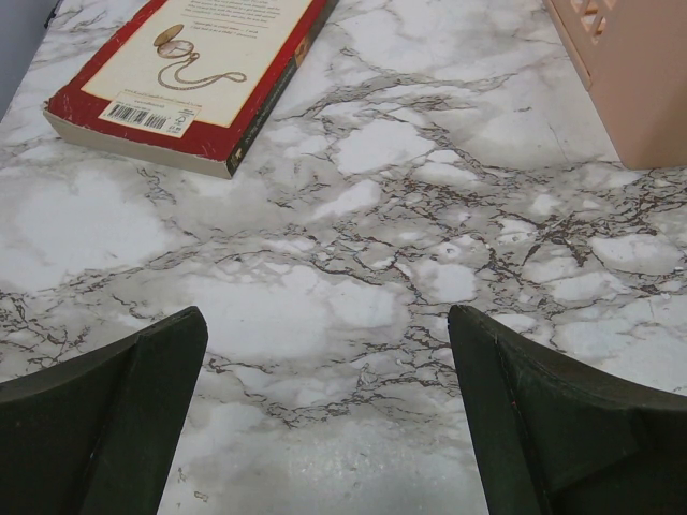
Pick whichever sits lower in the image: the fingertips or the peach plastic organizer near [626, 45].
The fingertips.
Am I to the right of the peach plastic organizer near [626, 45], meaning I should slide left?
No.
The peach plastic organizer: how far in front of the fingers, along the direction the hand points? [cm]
14.4 centimeters.
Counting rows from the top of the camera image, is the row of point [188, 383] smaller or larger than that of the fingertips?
Larger.
